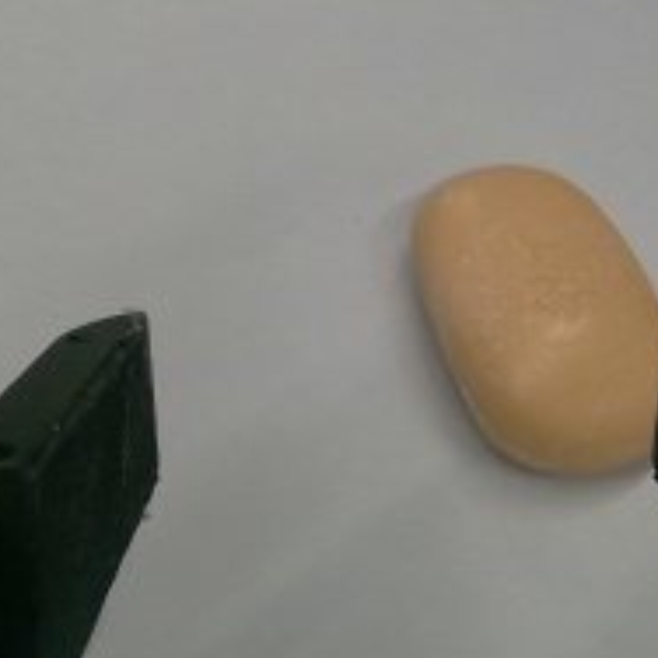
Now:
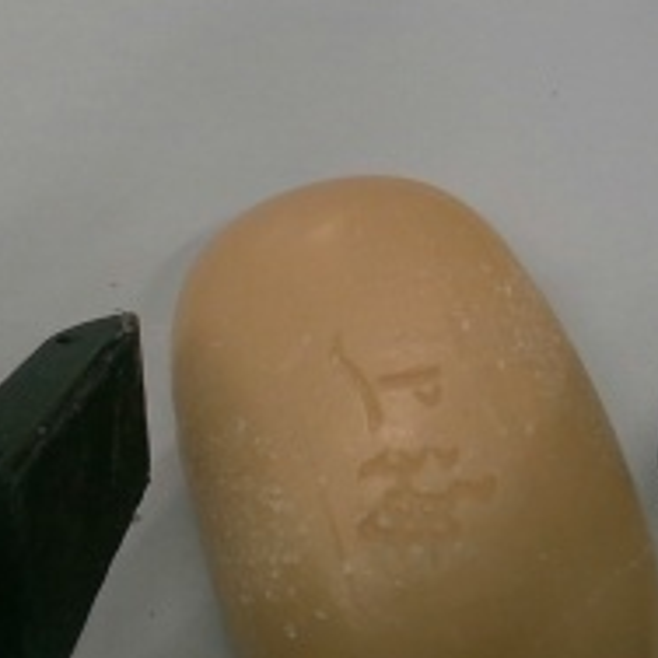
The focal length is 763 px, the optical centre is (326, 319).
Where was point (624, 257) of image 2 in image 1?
[655, 232]
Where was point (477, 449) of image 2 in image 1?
[588, 281]
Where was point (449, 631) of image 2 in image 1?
[577, 354]
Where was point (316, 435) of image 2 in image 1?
[504, 267]
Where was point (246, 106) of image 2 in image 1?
[428, 135]
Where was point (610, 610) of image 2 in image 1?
[657, 359]
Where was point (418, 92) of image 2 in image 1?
[531, 138]
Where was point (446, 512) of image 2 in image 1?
[573, 305]
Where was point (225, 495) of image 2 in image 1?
[453, 296]
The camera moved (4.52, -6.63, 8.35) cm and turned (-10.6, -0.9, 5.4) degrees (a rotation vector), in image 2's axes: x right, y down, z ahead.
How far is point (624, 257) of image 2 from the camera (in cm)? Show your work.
In image 1: (655, 232)
Lens distortion: small
Corrected for the turn = (655, 232) rotated by (10.6, 0.9, -5.4) degrees = (667, 50)
Disparity in y = 50 − 257 = -207 px
Pixels from centre = 50 − 319 = -269 px
Depth = (focal length × move down − pixels from centre × move ahead) / disparity = (763 × (-6.63) − (-269) × 8.35) / (-207) = (-5058.69 − (-2246.15)) / (-207) = -2812.54 / (-207) = 13.6 cm
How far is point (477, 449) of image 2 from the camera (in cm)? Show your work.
In image 1: (588, 281)
Lens distortion: small
Corrected for the turn = (588, 281) rotated by (10.6, 0.9, -5.4) degrees = (598, 110)
Disparity in y = 110 − 449 = -339 px
Pixels from centre = 110 − 319 = -209 px
Depth = (focal length × move down − pixels from centre × move ahead) / disparity = (763 × (-6.63) − (-209) × 8.35) / (-339) = (-5058.69 − (-1745.15)) / (-339) = -3313.54 / (-339) = 9.8 cm
